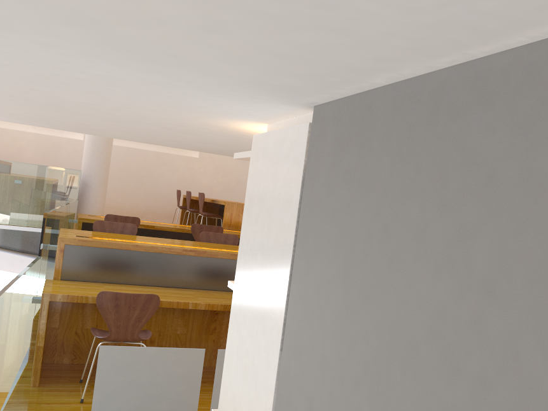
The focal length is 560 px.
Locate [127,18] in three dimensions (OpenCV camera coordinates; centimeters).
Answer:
(-17, -21, 64)

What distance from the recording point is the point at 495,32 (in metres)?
0.53

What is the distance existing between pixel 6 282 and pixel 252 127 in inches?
404

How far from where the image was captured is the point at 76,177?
7.10 m

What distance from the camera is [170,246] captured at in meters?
4.46

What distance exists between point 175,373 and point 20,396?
4.92 feet

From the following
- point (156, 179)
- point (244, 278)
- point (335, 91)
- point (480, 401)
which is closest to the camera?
point (480, 401)

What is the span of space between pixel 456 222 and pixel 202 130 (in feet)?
3.78

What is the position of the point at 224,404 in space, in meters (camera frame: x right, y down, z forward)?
(-0.12, 0.47, 1.33)

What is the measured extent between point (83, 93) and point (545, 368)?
108 centimetres

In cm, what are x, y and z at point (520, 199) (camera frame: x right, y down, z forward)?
(23, -1, 53)

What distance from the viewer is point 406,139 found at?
73 centimetres

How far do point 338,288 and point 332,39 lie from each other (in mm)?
392

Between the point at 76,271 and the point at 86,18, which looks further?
the point at 76,271

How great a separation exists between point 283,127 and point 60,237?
3.30 meters

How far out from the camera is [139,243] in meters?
4.36

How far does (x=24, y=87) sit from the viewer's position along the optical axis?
4.19ft

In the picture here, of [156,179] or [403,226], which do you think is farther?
[156,179]

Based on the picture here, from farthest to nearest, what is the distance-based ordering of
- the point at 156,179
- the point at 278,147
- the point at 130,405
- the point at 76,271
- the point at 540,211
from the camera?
1. the point at 156,179
2. the point at 76,271
3. the point at 130,405
4. the point at 278,147
5. the point at 540,211

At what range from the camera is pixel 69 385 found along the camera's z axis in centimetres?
371

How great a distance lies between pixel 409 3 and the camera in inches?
19.2

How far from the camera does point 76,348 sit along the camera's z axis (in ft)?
13.6
